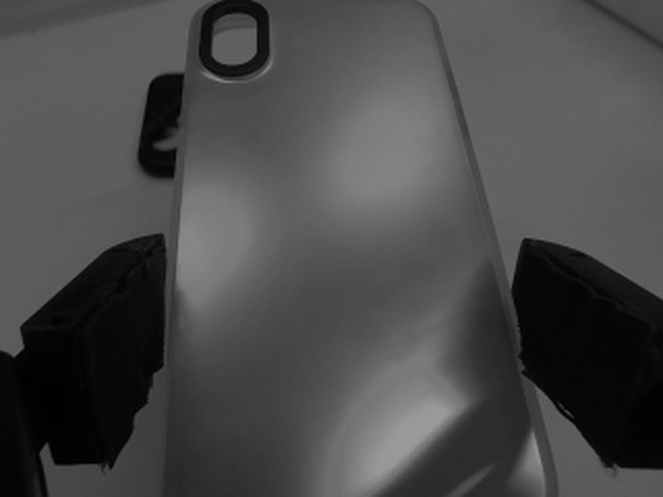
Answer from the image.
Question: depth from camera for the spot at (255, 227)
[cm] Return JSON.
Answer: {"answer_cm": 8.9}

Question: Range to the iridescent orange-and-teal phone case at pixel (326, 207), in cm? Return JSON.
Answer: {"answer_cm": 9.3}

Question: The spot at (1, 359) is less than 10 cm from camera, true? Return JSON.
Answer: {"answer": true}

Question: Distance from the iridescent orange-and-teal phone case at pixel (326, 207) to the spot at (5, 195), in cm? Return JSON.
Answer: {"answer_cm": 20.2}

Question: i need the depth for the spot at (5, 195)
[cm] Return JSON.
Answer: {"answer_cm": 21.2}

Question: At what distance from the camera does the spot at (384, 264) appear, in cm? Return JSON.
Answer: {"answer_cm": 8.9}

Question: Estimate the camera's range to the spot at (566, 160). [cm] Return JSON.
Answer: {"answer_cm": 26.0}

